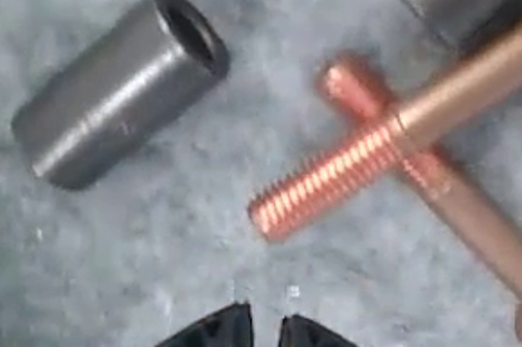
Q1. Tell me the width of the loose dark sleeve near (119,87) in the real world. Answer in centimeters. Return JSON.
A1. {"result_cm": 1.7}

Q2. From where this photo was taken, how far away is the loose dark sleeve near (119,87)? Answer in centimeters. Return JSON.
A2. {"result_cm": 13.3}

